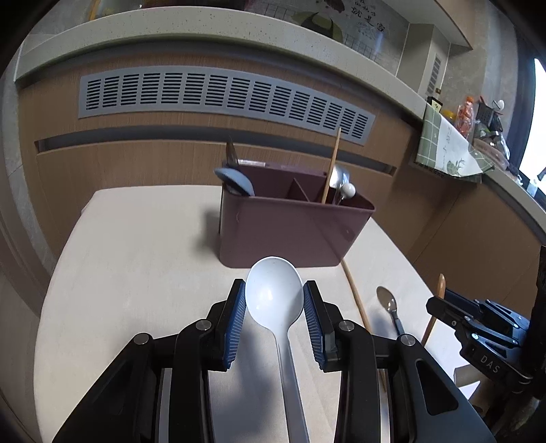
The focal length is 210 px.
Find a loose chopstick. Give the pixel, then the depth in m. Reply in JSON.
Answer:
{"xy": [357, 296], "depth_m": 0.259}

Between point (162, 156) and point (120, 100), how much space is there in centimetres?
13.7

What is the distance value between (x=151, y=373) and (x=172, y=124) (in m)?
0.356

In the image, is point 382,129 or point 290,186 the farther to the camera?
point 382,129

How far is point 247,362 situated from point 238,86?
0.381 metres

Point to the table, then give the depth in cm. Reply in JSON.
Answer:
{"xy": [137, 256], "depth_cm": 22.3}

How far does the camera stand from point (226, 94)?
0.943ft

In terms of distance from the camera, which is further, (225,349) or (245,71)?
(245,71)

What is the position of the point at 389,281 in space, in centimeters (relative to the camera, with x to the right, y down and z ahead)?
(19.1, 8.5, 30.3)

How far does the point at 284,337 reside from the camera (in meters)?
0.113

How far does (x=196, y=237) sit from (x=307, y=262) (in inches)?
6.16

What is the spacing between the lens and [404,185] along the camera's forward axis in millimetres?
551

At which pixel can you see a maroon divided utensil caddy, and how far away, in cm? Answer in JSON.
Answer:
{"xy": [290, 232], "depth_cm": 23.2}

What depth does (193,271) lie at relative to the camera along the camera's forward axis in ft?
0.769

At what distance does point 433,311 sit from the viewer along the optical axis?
0.145 m

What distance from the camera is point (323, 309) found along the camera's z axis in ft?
0.289

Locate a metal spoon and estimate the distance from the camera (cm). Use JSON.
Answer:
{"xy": [389, 303], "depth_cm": 26.3}

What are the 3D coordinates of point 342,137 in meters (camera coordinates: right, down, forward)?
(0.147, -0.198, 0.401)

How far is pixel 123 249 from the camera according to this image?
223 millimetres

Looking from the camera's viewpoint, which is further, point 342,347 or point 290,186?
point 290,186

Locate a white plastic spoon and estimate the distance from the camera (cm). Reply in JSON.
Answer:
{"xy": [275, 293], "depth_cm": 13.0}

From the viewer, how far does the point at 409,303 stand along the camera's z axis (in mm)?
272
